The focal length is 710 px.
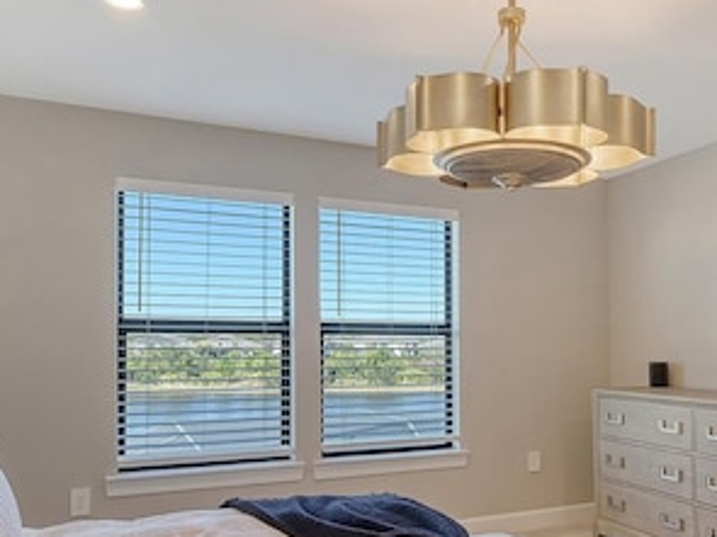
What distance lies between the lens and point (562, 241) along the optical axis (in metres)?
4.63

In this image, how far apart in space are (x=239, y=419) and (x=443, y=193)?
177cm

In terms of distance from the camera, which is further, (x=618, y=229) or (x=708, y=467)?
(x=618, y=229)

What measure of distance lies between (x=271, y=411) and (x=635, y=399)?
2015 millimetres

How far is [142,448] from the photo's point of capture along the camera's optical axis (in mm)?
3773

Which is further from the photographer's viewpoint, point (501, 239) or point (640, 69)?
point (501, 239)

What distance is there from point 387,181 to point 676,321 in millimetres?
1954

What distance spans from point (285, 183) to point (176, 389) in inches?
49.1

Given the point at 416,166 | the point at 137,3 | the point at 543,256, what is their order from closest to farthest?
1. the point at 416,166
2. the point at 137,3
3. the point at 543,256

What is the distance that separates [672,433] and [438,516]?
6.42ft

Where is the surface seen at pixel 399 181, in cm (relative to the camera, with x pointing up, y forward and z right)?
(51, 428, 27)

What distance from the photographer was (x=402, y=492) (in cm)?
410

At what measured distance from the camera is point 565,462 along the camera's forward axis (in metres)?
4.46

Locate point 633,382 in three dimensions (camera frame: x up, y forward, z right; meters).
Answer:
(-0.75, 4.45, 1.81)

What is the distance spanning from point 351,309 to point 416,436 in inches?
33.6

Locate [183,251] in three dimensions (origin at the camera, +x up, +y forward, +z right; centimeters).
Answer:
(7, 393, -88)

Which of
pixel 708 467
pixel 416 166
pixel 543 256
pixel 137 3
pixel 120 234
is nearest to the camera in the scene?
pixel 416 166

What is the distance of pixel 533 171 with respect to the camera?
6.10 feet

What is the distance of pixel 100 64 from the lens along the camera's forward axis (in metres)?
3.26

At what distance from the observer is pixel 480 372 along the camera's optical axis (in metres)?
4.34

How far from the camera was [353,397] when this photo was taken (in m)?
4.14

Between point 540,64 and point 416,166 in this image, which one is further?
point 540,64

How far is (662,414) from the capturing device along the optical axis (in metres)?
3.54
